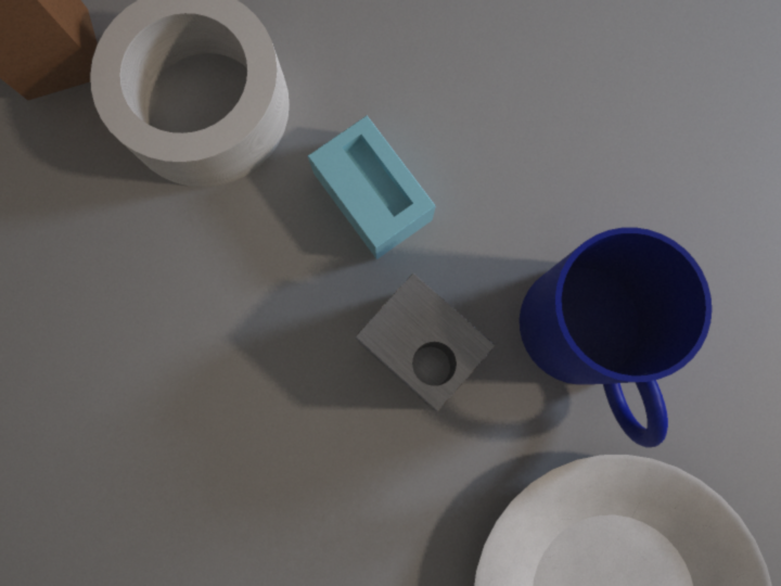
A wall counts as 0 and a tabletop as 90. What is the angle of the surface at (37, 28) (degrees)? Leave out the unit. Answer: 0
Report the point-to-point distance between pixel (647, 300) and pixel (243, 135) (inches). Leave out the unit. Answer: 10.2
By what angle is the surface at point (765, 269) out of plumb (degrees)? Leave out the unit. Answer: 90
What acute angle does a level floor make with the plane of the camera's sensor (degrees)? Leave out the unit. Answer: 9
